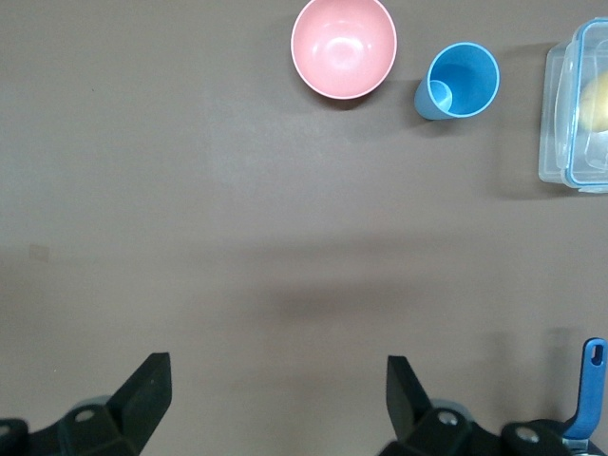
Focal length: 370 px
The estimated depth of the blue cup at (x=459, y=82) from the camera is 19.3in.
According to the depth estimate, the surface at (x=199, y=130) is 21.1in from the camera.
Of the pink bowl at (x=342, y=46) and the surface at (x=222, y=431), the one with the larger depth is the surface at (x=222, y=431).
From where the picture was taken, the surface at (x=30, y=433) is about 4.1in away.
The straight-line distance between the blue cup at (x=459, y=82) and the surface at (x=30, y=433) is 21.4in.
